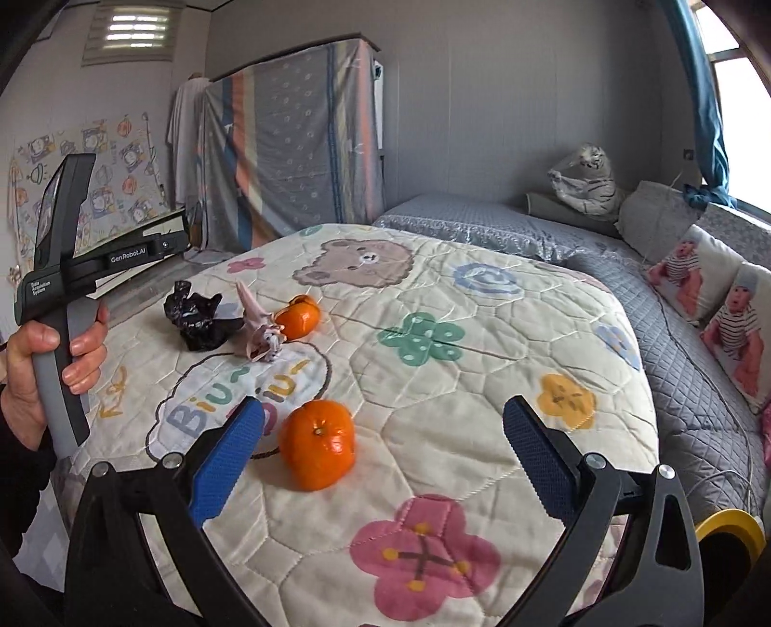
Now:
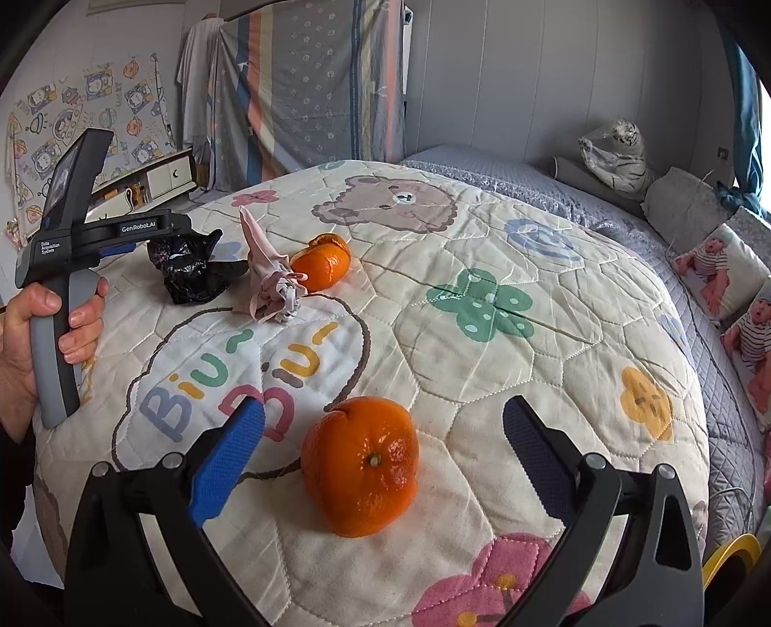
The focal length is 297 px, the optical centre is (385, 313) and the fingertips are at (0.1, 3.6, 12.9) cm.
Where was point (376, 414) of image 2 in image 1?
[323, 408]
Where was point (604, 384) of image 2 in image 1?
[522, 389]
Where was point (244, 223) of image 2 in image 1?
[238, 289]
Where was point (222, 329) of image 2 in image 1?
[227, 367]
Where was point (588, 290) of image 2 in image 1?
[521, 316]
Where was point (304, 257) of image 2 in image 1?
[285, 313]
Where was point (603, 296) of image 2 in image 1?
[535, 320]
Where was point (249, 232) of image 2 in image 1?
[243, 295]
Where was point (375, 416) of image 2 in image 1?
[322, 409]
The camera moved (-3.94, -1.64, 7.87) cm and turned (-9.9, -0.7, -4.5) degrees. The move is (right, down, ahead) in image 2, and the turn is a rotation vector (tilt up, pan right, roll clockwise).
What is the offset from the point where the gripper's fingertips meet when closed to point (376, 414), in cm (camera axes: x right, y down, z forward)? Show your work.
In image 1: (323, 408)
Lens distortion: small
Without the rotation = (323, 408) rotated by (9.9, 0.7, 4.5) degrees = (324, 349)
Shift in y = 349 − 414 = -65 px
Pixels from centre = 349 − 313 = 36 px
Depth = (focal length × move down − pixels from centre × move ahead) / shift = (297 × (-1.64) − 36 × 7.87) / (-65) = (-487.08 − 283.32) / (-65) = -770.4 / (-65) = 11.9 cm
Right of the camera ≈ -0.4 cm
Down from the camera ≈ 4.2 cm
From the fingertips = (right, down, depth) − fingertips = (-0.4, 4.2, 11.9) − (0.1, 3.6, 12.9) = (-0.5, 0.6, -1.0) cm
If I closed now, would that point be between the fingertips? yes
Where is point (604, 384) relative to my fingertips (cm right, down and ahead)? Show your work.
In image 1: (522, 389)
Lens distortion: too large to triangulate
Depth ≈ 17.0 cm
Right of the camera ≈ 16.1 cm
Down from the camera ≈ 5.2 cm
From the fingertips = (right, down, depth) − fingertips = (16.1, 5.2, 17.0) − (0.1, 3.6, 12.9) = (16.0, 1.6, 4.1) cm
If I closed now, would that point be between the fingertips? no
